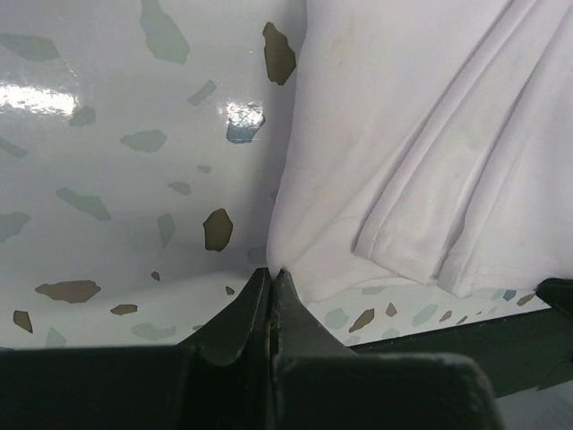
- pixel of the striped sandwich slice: striped sandwich slice not found
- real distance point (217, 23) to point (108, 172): 60 mm
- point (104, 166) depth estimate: 117 mm
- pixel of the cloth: (403, 152)
